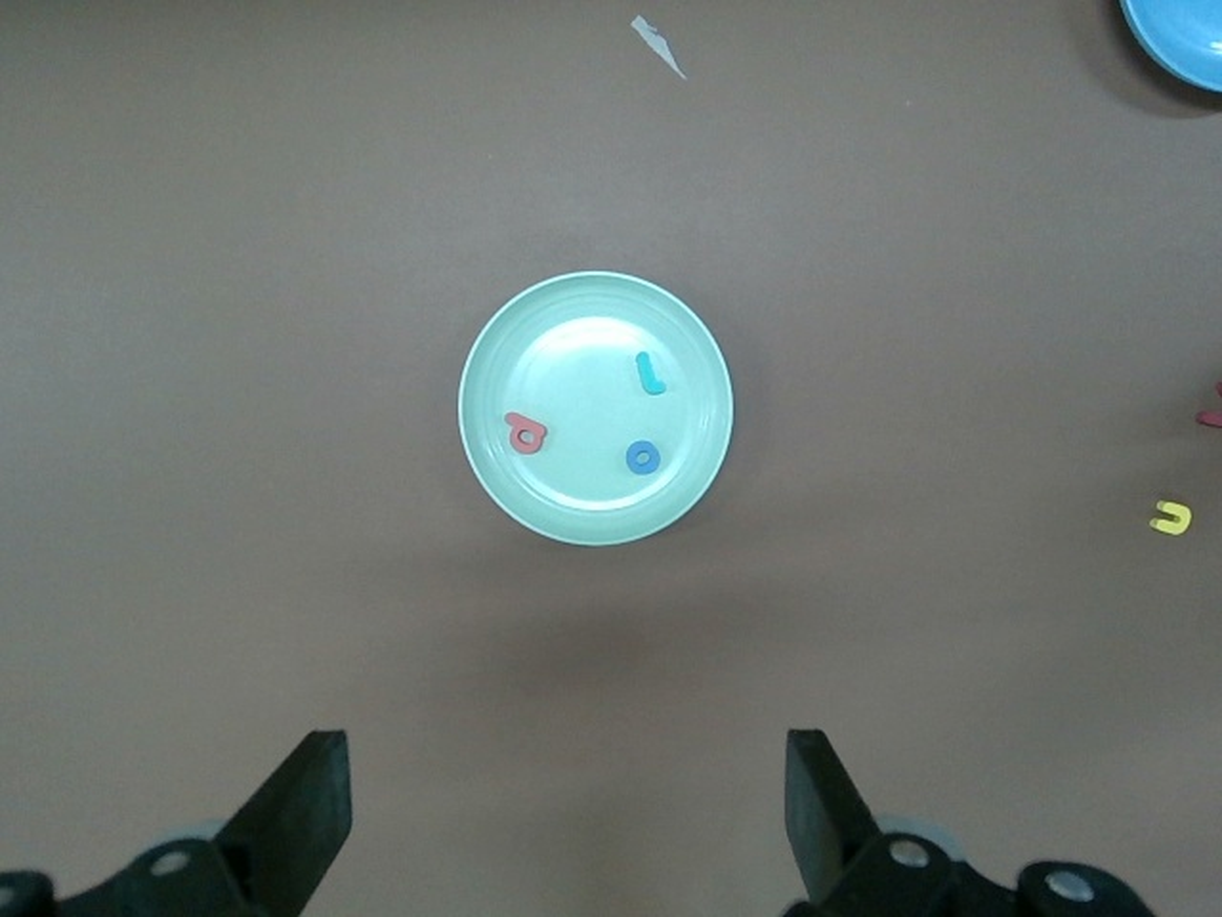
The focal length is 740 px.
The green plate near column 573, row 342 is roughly 20 cm across.
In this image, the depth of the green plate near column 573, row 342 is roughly 55 cm.
